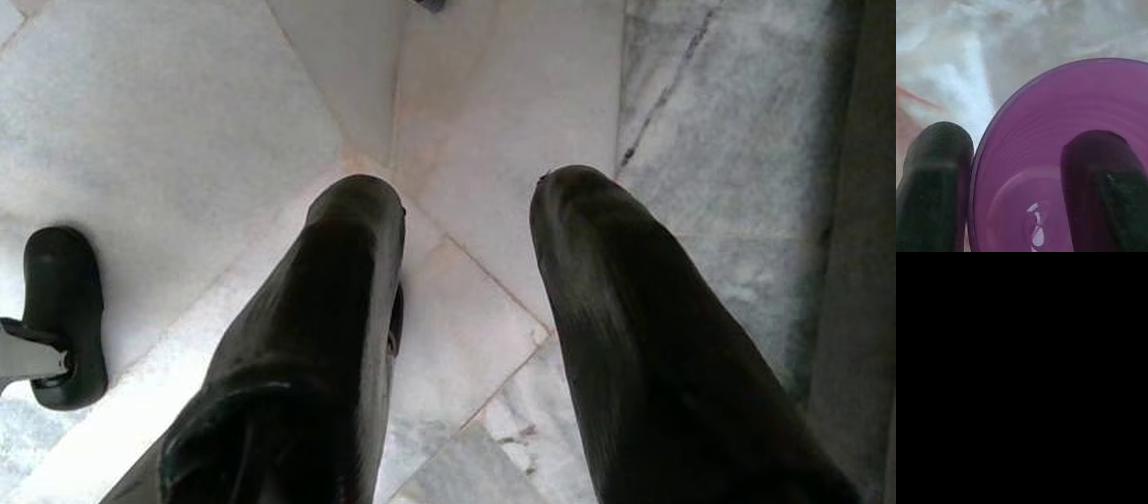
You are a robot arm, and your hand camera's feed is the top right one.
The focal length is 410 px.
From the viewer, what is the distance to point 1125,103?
0.418 feet

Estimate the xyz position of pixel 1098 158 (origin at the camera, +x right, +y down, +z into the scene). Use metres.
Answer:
(0.015, 0.007, 0.084)

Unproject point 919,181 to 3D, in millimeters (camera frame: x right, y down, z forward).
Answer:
(-19, 10, 73)

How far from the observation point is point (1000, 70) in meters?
0.203

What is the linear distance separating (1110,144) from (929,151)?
0.039 meters

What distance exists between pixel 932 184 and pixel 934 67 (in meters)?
0.135

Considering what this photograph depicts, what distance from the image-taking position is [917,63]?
19.8 centimetres

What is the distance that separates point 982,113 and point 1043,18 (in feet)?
0.218

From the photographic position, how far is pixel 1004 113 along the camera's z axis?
111 millimetres

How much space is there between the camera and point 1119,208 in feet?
0.226

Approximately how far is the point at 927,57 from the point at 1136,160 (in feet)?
0.461

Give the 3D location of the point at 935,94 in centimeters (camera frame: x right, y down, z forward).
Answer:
(-4.1, -1.5, 19.2)

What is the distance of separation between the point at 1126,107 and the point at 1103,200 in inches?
2.44

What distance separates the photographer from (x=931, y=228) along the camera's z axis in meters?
0.063

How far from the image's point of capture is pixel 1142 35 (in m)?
0.225

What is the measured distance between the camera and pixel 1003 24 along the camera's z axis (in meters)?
0.215

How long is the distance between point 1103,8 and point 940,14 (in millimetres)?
89

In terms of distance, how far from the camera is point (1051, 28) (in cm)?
21.8
